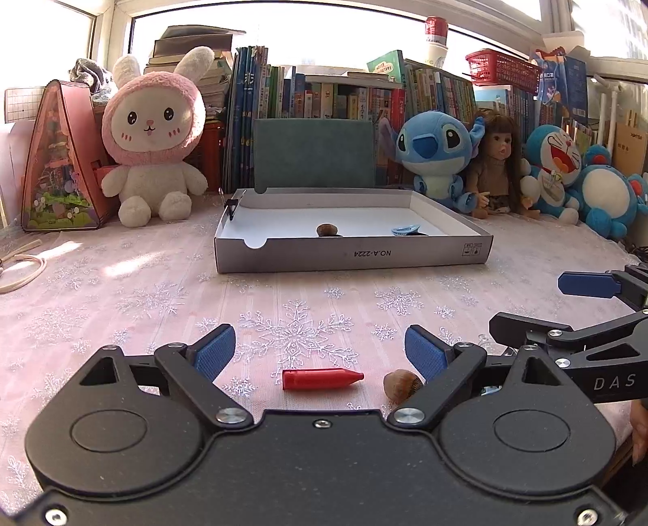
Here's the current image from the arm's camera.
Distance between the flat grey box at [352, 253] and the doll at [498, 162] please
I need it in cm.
45.9
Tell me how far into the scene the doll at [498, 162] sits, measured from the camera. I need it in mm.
530
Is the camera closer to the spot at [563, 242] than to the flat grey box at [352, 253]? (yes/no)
no
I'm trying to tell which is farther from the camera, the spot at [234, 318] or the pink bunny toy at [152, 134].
pink bunny toy at [152, 134]
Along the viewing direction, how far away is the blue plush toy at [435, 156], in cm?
48.1
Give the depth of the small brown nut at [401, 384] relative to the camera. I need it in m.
0.148
